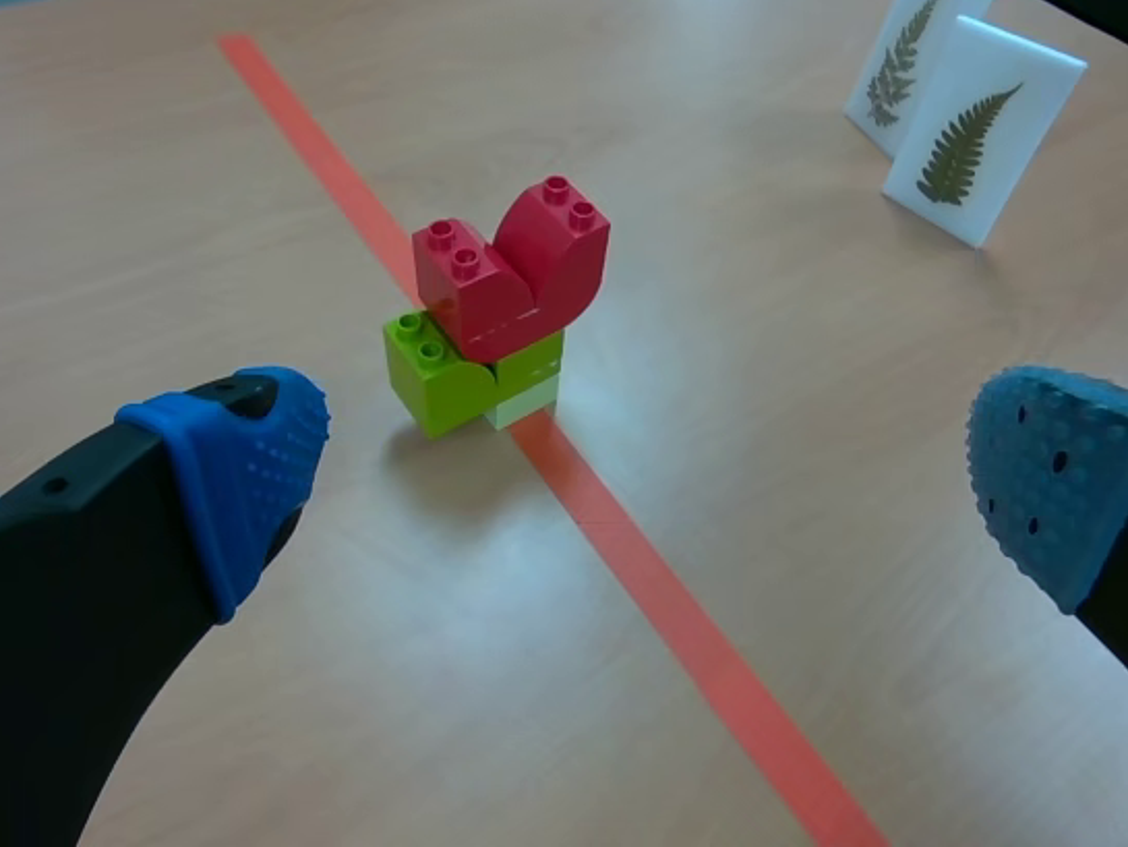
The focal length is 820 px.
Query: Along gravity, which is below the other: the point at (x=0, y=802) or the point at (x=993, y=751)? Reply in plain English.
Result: The point at (x=993, y=751) is lower.
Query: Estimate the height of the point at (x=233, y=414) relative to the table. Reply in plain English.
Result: It's 20.9 centimetres up.
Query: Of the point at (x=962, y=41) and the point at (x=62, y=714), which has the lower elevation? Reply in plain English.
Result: The point at (x=962, y=41) is lower.
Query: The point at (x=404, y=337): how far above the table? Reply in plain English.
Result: Its height is 5.3 centimetres.
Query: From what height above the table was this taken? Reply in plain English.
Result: It's 29.0 centimetres up.
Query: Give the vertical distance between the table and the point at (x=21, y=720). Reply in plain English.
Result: It's 21.6 centimetres up.
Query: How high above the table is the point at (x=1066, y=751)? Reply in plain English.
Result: Its height is 0.0 centimetres.
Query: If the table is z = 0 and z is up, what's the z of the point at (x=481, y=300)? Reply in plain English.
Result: It's 8.5 centimetres up.
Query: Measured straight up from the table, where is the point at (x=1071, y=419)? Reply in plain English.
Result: It's 21.8 centimetres up.
